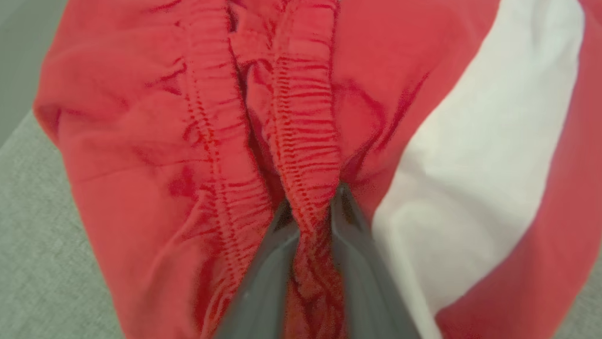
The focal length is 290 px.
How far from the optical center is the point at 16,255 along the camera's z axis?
0.112 m

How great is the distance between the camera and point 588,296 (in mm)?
103

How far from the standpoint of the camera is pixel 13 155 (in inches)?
4.80

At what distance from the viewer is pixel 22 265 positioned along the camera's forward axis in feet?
0.364

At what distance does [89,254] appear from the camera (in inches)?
4.36

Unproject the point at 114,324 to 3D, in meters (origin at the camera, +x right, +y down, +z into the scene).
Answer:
(-0.070, 0.058, 0.105)

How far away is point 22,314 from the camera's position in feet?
0.350

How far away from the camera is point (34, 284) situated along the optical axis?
0.358 feet

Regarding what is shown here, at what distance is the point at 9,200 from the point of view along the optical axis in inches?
4.62

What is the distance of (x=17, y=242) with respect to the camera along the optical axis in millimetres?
113
